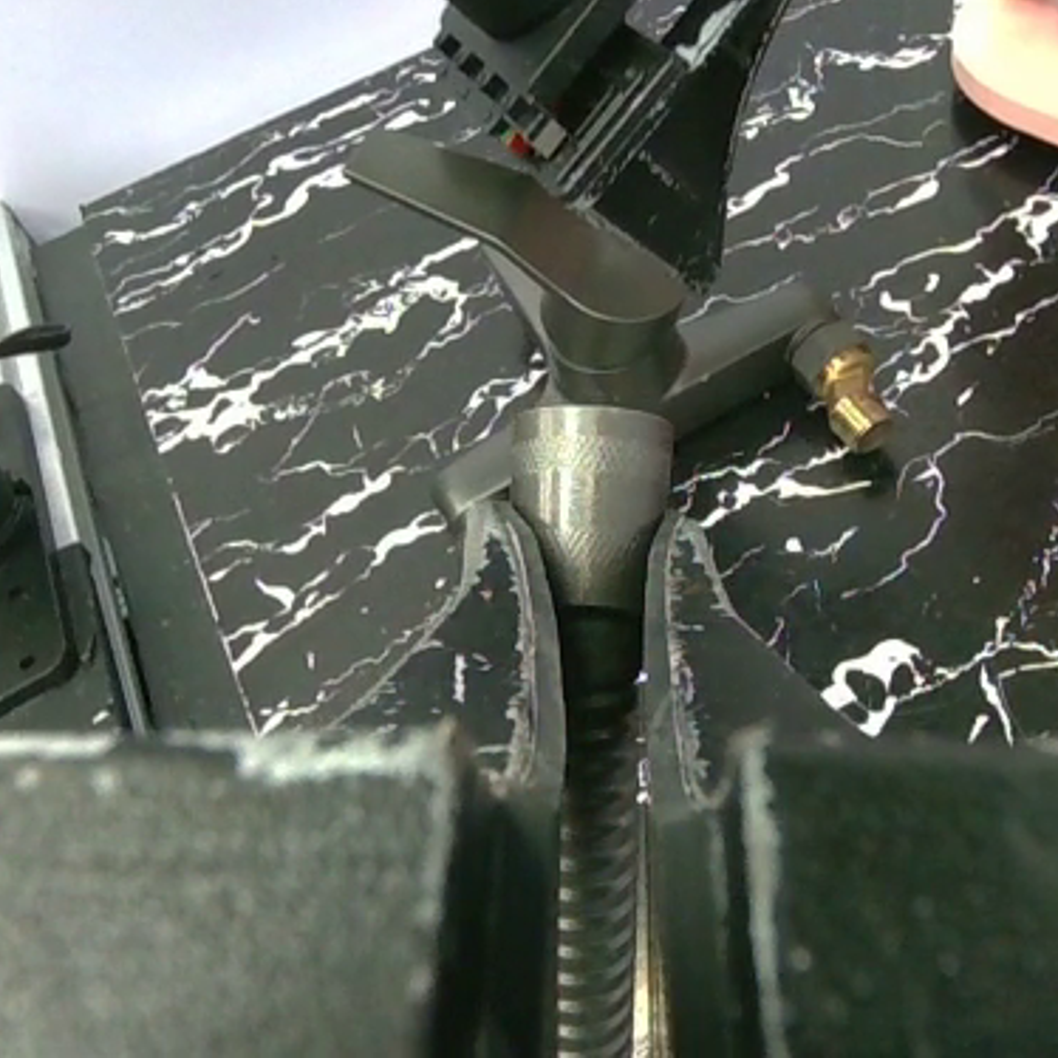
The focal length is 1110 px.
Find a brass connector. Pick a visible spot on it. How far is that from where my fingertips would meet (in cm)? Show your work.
Where the fingertips would meet: at (611, 536), depth ≈ 14.9 cm
Brass connector: at (850, 394), depth ≈ 41.3 cm
Forward = object depth − fingertip depth = 41.3 − 14.9 = 26.4 cm
Right of the fingertips ≈ 8.5 cm
Down from the fingertips ≈ -1.8 cm
Total distance = √(forward² + right² + down²) = √(26.4² + 8.5² + (-1.8)²) = 27.8 cm
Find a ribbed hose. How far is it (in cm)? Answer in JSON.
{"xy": [598, 875], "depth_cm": 12.4}
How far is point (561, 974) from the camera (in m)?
0.119
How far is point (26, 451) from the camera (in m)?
0.508
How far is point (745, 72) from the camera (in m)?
0.318
